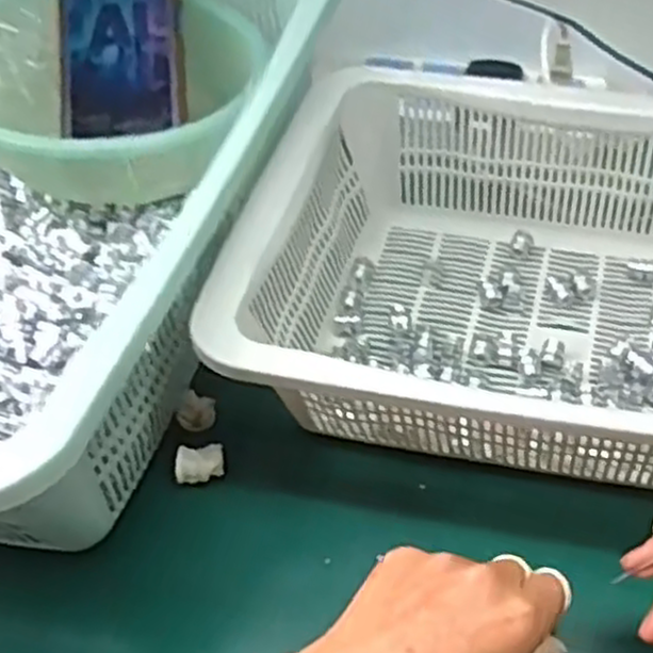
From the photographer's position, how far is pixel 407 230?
557mm

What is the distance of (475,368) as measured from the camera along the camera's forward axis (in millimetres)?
451

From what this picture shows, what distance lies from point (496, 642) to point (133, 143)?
342 millimetres

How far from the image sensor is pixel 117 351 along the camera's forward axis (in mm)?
334

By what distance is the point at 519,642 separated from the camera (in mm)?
268

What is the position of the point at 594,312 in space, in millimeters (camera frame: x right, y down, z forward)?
(162, -9, 476)

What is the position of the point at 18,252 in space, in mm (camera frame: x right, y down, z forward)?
(-159, -34, 475)

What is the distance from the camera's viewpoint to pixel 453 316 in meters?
0.490

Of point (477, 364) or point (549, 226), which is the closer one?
point (477, 364)

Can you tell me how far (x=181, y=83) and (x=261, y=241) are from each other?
0.170 metres

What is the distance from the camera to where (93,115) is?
0.550 meters

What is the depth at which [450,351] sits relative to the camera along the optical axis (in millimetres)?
458

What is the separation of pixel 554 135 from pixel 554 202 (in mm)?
48

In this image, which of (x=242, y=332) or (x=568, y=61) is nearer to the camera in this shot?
(x=242, y=332)

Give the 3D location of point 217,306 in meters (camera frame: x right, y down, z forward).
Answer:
(-0.048, -0.007, 0.390)

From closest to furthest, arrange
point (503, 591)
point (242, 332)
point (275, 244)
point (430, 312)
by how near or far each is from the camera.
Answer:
1. point (503, 591)
2. point (242, 332)
3. point (275, 244)
4. point (430, 312)

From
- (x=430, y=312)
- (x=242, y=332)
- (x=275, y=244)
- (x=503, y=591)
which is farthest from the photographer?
(x=430, y=312)

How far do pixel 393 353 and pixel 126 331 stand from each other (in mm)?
166

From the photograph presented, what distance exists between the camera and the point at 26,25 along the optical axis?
2.092 feet

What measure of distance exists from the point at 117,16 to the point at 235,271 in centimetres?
24.5

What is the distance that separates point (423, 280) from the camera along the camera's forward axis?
507 mm

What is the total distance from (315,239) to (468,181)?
123mm

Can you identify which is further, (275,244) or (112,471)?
(275,244)
